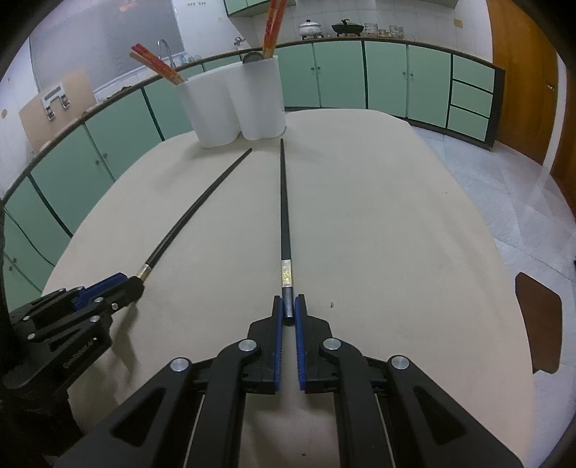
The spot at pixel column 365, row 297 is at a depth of 12.1 centimetres.
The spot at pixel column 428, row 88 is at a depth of 117.6 centimetres.
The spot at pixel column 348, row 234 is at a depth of 15.5 centimetres.
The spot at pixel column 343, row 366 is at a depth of 6.4 centimetres.
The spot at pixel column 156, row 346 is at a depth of 11.7 centimetres.
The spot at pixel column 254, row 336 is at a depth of 8.6 centimetres.
